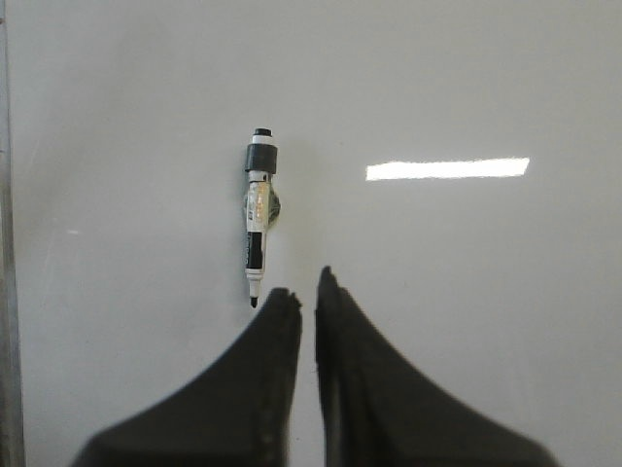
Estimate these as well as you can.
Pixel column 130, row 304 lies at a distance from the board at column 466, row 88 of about 32.7 centimeters.
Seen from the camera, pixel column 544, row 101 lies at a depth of 38.3 centimeters.
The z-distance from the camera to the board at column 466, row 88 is 38.7 centimeters.
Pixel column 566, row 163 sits 38.2 centimeters from the camera.
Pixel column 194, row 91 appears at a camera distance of 39.7 centimeters.
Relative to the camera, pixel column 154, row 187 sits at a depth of 39.8 centimeters.
